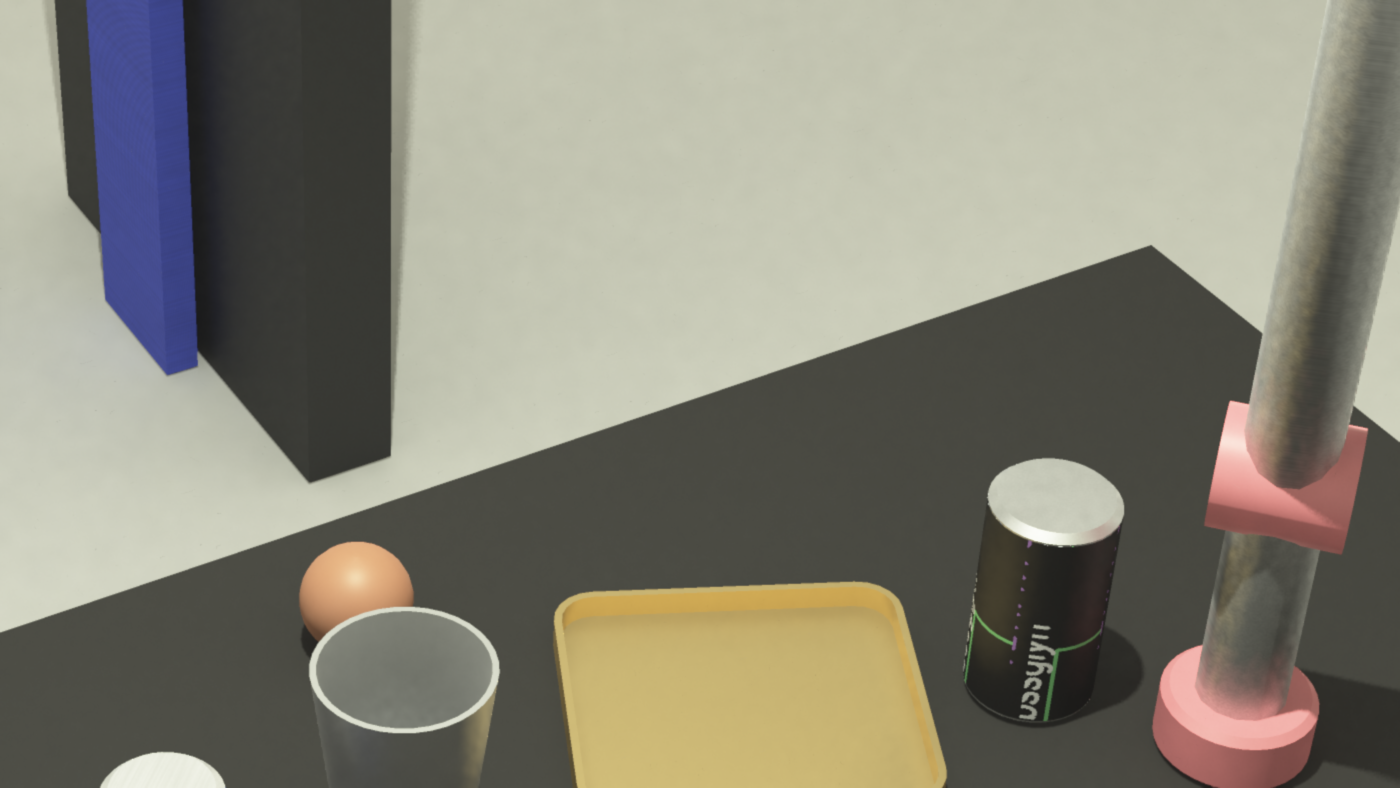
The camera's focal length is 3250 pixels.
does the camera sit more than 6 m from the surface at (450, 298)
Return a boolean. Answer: False
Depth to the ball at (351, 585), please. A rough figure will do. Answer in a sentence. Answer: The z-distance from the camera to the ball at (351, 585) is 1.6 m.
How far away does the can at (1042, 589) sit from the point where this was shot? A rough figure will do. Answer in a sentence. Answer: The can at (1042, 589) has a depth from the camera of 1.6 m.
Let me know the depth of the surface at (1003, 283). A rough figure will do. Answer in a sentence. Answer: The camera is separated from the surface at (1003, 283) by 3.5 m.
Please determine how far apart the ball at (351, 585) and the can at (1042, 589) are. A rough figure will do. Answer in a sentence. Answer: Measured point to point, the ball at (351, 585) and the can at (1042, 589) are 0.3 m apart.
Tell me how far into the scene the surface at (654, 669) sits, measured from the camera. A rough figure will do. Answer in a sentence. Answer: The camera depth at the surface at (654, 669) is 1.6 m.
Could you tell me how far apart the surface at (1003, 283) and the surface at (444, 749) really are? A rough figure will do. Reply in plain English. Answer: Straight-line distance, the surface at (1003, 283) to the surface at (444, 749): 2.1 m.
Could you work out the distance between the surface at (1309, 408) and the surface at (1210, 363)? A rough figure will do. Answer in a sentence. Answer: From the surface at (1309, 408) to the surface at (1210, 363) it is 0.4 m.
